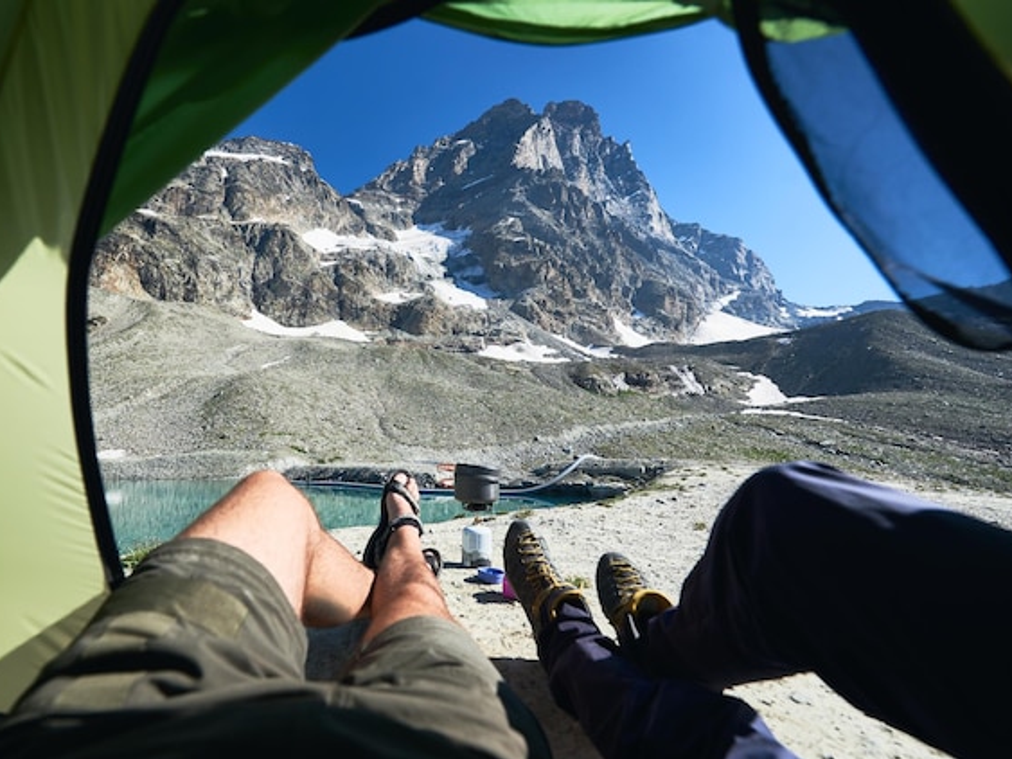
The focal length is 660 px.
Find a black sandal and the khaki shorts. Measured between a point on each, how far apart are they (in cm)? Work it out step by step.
Black sandal: pixel (389, 526), depth ≈ 161.9 cm
Khaki shorts: pixel (263, 651), depth ≈ 76.2 cm
Offset across the image ≈ 3.4 cm
Depth offset = 161.9 - 76.2 = 85.7 cm
Total distance = sqrt(offset across the image^2 + depth offset^2) = sqrt(3.4^2 + 85.7^2) = 85.8 cm
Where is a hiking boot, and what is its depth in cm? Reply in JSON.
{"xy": [534, 576], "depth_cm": 146.1}
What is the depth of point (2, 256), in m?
1.052
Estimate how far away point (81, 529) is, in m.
1.068
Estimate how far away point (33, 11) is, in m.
1.111
